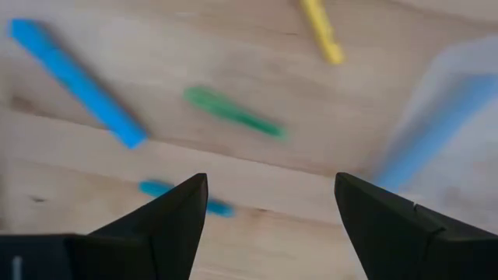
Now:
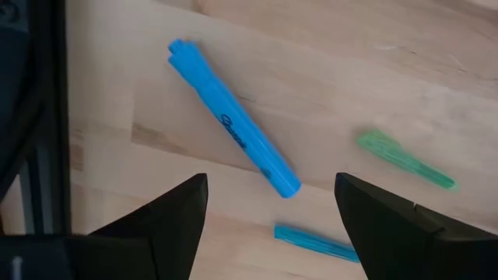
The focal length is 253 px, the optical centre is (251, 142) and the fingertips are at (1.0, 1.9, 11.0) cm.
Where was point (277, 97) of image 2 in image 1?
[114, 64]
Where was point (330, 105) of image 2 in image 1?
[157, 67]
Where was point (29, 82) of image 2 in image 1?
out of view
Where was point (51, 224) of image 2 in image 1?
out of view
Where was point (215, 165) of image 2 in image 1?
[79, 126]
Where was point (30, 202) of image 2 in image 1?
out of view
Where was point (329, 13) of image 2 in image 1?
out of view
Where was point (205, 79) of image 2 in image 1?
[46, 49]
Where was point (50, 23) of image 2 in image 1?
out of view
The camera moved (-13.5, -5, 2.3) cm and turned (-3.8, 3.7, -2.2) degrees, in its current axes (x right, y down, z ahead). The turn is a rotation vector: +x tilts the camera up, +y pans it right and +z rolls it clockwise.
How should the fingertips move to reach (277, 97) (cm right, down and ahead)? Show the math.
Match in image 1: (114, 64)
Lens distortion: small
Corrected for the turn = (114, 64) rotated by (3.8, -3.7, 2.2) degrees = (92, 36)
Shift in x = 92 - 277 = -185 px
Pixels from centre = 92 - 251 = -159 px
Depth = (focal length * move right - pixels from centre * move ahead) / shift = (253 * (-13.5) - (-159) * 2.3) / (-185) = (-3415.5 - (-365.7)) / (-185) = -3049.8 / (-185) = 16.5 cm
Right of the camera = (x - centre x) * depth / focal length = (277 - 251) * 16.5 / 253 = 1.7 cm
Down from the camera = (y - centre y) * depth / focal length = (97 - 142) * 16.5 / 253 = -2.9 cm
From the fingertips = (right, down, depth) - fingertips = (1.7, -2.9, 16.5) - (1.0, 1.9, 11.0) = (0.7, -4.8, 5.5) cm
If I closed now, would that point be between the fingertips? no
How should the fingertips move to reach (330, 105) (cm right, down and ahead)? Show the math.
Match in image 1: (157, 67)
Lens distortion: small
Corrected for the turn = (157, 67) rotated by (3.8, -3.7, 2.2) degrees = (139, 42)
Shift in x = 139 - 330 = -191 px
Pixels from centre = 139 - 251 = -112 px
Depth = (focal length * move right - pixels from centre * move ahead) / shift = (253 * (-13.5) - (-112) * 2.3) / (-191) = (-3415.5 - (-257.6)) / (-191) = -3157.9 / (-191) = 16.5 cm
Right of the camera = (x - centre x) * depth / focal length = (330 - 251) * 16.5 / 253 = 5.2 cm
Down from the camera = (y - centre y) * depth / focal length = (105 - 142) * 16.5 / 253 = -2.4 cm
From the fingertips = (right, down, depth) - fingertips = (5.2, -2.4, 16.5) - (1.0, 1.9, 11.0) = (4.2, -4.3, 5.5) cm
If I closed now, would that point be between the fingertips? no
